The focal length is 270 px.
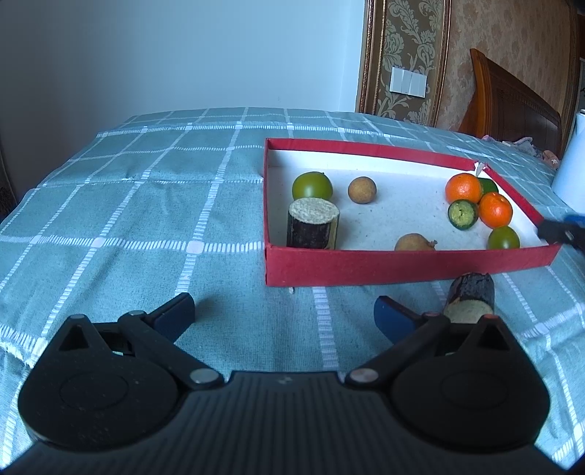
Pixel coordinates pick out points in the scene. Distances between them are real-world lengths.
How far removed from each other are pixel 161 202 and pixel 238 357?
17.4cm

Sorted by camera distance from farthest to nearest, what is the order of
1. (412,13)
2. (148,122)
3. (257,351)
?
1. (412,13)
2. (148,122)
3. (257,351)

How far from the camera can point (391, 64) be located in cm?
72.0

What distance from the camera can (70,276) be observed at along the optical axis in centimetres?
15.6

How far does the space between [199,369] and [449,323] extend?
0.087 meters

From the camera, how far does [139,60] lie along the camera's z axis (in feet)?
1.882

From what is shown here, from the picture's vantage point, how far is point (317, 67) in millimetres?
745

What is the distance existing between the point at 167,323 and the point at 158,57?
77.7cm

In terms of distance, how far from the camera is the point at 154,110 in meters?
0.676

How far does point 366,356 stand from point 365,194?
5.83 inches

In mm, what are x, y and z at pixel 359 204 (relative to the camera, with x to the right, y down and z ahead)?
(70, -25, 249)

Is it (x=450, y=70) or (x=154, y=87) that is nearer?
(x=154, y=87)

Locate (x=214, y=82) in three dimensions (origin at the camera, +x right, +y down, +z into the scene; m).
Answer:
(-0.204, -0.433, 0.688)

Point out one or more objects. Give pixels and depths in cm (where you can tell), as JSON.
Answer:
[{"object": "wooden headboard", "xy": [512, 99]}, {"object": "red box", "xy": [402, 265], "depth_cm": 15.8}]

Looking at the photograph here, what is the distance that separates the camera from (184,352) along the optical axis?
2.77 inches

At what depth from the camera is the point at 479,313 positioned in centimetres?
12.2

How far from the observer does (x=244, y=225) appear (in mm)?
221

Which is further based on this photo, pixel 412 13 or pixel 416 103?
pixel 416 103
